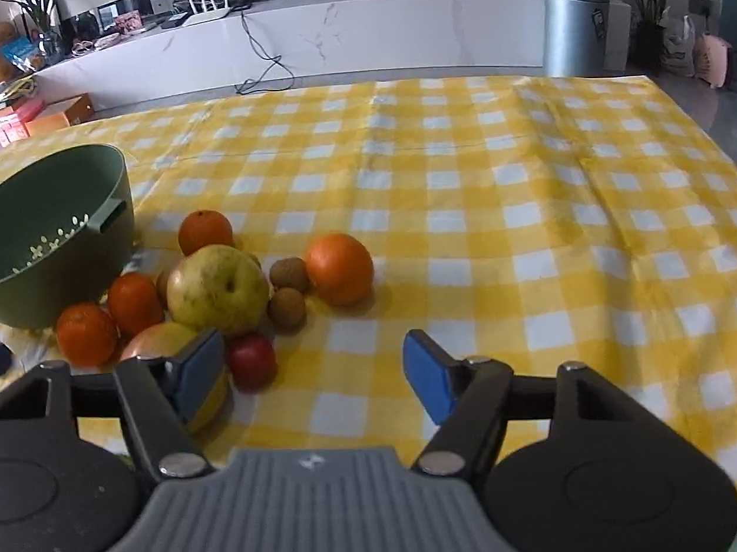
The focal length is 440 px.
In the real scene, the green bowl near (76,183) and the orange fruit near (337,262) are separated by 295 millimeters, point to point.
